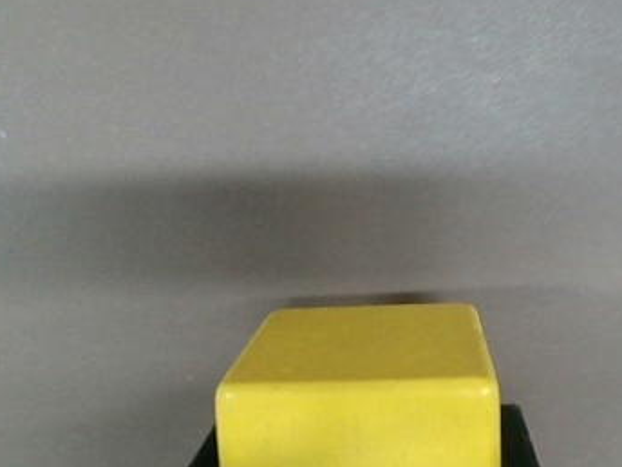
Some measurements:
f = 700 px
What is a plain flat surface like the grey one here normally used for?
A flat surface like this is normally used for resting things on.

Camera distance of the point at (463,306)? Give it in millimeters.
roughly 169 mm

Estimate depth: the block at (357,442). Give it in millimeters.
roughly 129 mm

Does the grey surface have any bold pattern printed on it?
No, it looks plain, with only a fine speckled grain and soft shadows.

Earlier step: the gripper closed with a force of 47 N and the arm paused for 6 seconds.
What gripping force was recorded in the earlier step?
47 N

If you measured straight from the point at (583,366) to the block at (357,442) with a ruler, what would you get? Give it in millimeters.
roughly 92 mm

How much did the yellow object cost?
I can't tell its price from a photo.

